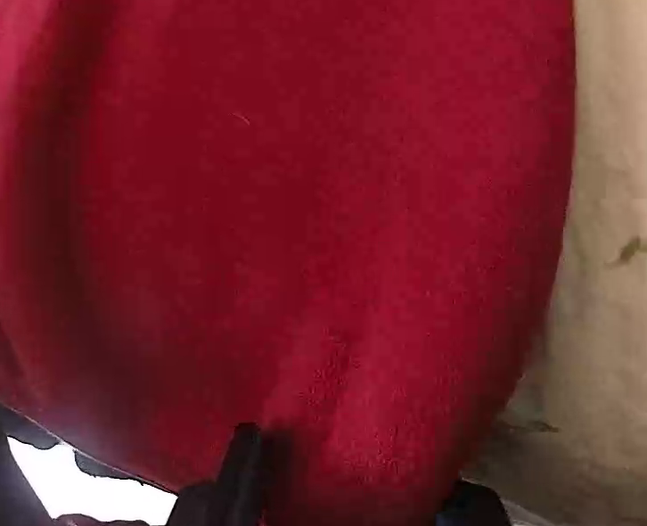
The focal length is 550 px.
Between the surface at (540, 291) and the surface at (368, 2), the distance is 6.3 cm.
The distance between the lens and the surface at (214, 122) is 11.5 cm.
From the viewpoint of this photo, the surface at (244, 393) is 11.9 cm away.
The picture puts the surface at (540, 291) at a depth of 8.4 cm.
From the lens, the surface at (222, 441) is about 12.4 cm away.
From the viewpoint of this photo, the surface at (368, 2) is 9.9 cm away.
The z-distance from the camera to the surface at (309, 275) is 10.9 cm.
The distance from the surface at (244, 393) to the surface at (214, 122) is 6.0 cm.
